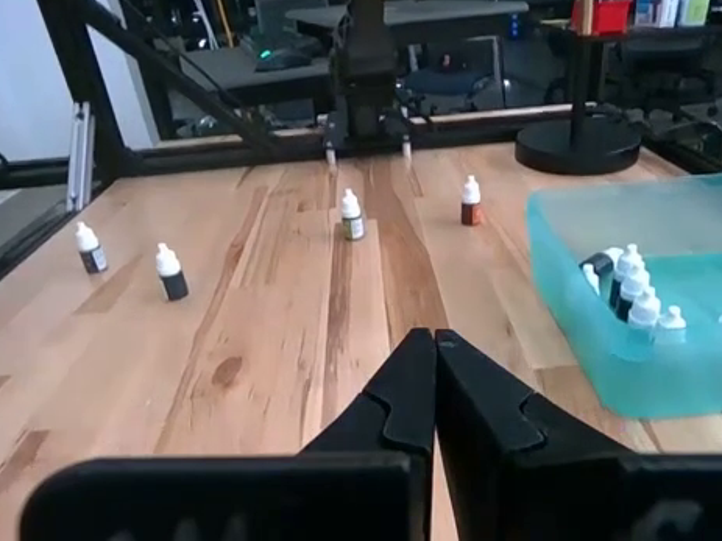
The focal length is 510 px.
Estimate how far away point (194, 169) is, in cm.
73.9
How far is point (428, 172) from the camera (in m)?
0.651
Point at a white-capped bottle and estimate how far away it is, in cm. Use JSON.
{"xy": [88, 243], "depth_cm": 46.6}
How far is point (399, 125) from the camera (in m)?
0.718
